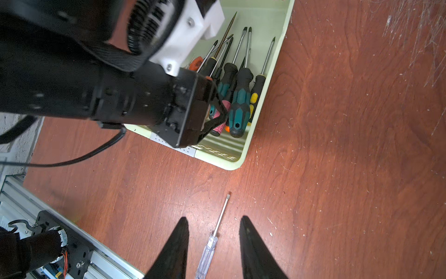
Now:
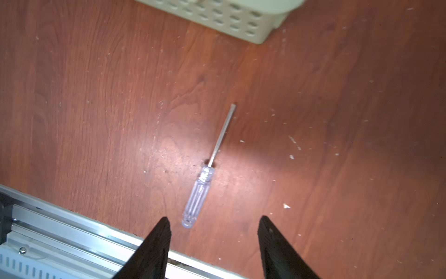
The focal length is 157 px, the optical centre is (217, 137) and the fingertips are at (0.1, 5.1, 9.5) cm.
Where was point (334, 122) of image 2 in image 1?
[297, 210]
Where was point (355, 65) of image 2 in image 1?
[304, 173]
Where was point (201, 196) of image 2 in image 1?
[208, 259]
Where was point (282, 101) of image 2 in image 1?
[260, 193]
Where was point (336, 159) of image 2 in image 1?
[304, 239]
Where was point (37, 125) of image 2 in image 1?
[119, 199]
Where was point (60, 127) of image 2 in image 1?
[130, 201]
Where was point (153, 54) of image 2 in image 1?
[185, 162]
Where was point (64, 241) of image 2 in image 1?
out of view
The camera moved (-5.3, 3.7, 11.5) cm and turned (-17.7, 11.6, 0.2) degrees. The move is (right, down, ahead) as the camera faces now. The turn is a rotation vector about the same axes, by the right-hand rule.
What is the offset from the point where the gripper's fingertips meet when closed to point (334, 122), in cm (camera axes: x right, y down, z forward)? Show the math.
Same point in image 1: (297, 210)
Lens distortion: small
Corrected for the turn = (297, 210) rotated by (17.7, -11.6, -0.2) degrees = (256, 154)
Shift in x = 256 - 334 = -78 px
Pixels from centre = 256 - 217 = 39 px
Depth = (focal length * move right - pixels from centre * move ahead) / shift = (157 * (-5.3) - 39 * 11.5) / (-78) = (-832.1 - 448.5) / (-78) = -1280.6 / (-78) = 16.4 cm
Right of the camera = (x - centre x) * depth / focal length = (334 - 217) * 16.4 / 157 = 12.2 cm
Down from the camera = (y - centre y) * depth / focal length = (122 - 137) * 16.4 / 157 = -1.6 cm
Offset = (right, down, depth) - fingertips = (12.2, -1.6, 16.4) - (0.1, 5.1, 9.5) = (12.1, -6.7, 6.9) cm
If I closed now, would that point be between the fingertips? no
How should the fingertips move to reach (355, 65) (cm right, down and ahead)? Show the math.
Same point in image 1: (304, 173)
Lens distortion: small
Corrected for the turn = (304, 173) rotated by (17.7, -11.6, -0.2) degrees = (265, 123)
Shift in x = 265 - 355 = -90 px
Pixels from centre = 265 - 217 = 48 px
Depth = (focal length * move right - pixels from centre * move ahead) / shift = (157 * (-5.3) - 48 * 11.5) / (-90) = (-832.1 - 552) / (-90) = -1384.1 / (-90) = 15.4 cm
Right of the camera ~ 13.7 cm
Down from the camera ~ -6.6 cm
Offset = (right, down, depth) - fingertips = (13.7, -6.6, 15.4) - (0.1, 5.1, 9.5) = (13.6, -11.7, 5.9) cm
If I closed now, would that point be between the fingertips? no
